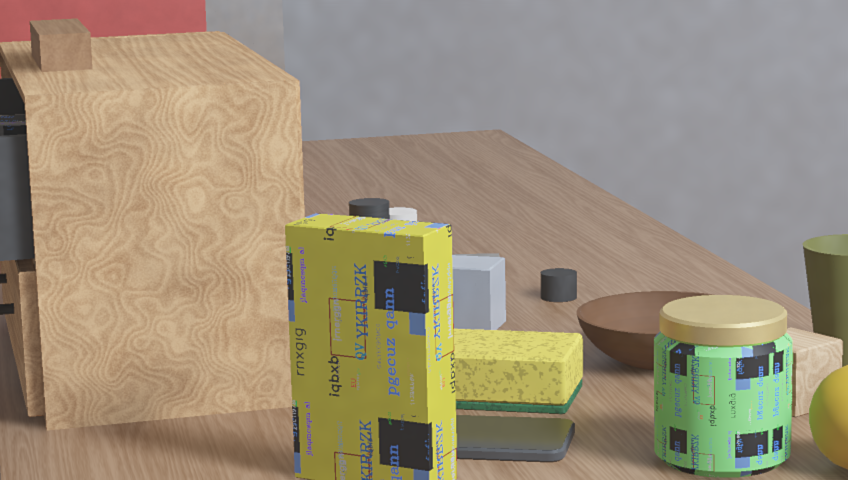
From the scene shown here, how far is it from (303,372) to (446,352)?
0.09 metres

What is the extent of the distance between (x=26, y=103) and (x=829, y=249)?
24.13 inches

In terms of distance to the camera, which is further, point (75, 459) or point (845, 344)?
point (845, 344)

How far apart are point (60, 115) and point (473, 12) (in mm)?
3593

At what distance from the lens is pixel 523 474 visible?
1.30 metres

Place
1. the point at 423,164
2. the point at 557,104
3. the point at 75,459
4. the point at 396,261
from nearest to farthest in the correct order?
the point at 396,261 → the point at 75,459 → the point at 423,164 → the point at 557,104

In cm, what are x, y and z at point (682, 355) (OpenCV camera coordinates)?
(16.1, 7.2, 127.6)

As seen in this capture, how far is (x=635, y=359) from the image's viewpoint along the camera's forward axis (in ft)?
4.95

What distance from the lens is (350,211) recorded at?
1507mm

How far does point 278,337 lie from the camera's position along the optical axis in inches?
57.08

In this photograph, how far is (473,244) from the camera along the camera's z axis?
1.98 m

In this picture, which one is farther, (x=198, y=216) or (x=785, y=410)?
(x=198, y=216)

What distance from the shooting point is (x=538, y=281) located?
1823 mm

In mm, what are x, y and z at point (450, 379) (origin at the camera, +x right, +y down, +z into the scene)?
(16, 87, 1277)

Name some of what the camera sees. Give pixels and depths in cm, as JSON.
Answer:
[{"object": "jar", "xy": [723, 386], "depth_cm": 126.9}, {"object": "block", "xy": [60, 45], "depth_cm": 150.3}]

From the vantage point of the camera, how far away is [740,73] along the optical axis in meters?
4.78

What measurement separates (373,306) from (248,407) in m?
0.23

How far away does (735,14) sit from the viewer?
475.6 cm
